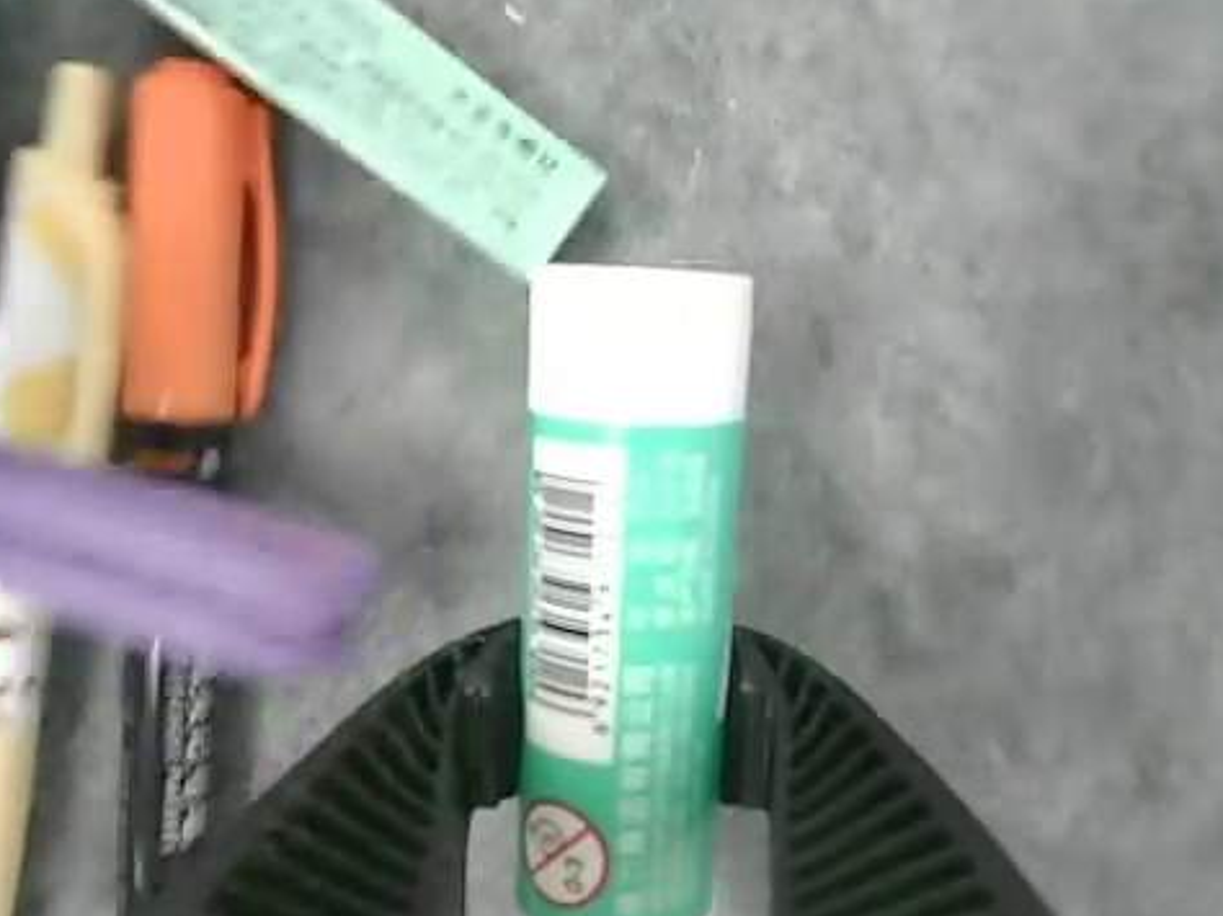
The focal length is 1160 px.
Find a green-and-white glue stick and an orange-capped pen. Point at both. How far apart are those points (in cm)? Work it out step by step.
Green-and-white glue stick: pixel (636, 447), depth ≈ 10.9 cm
Orange-capped pen: pixel (199, 277), depth ≈ 13.5 cm
Offset in the image plane ≈ 5.5 cm
Depth offset = 13.5 − 10.9 = 2.6 cm
Distance = √(offset in the image plane² + depth offset²) = √(5.5² + 2.6²) = 6.1 cm
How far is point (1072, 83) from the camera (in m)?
0.164
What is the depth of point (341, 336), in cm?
14.7
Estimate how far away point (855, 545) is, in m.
0.164
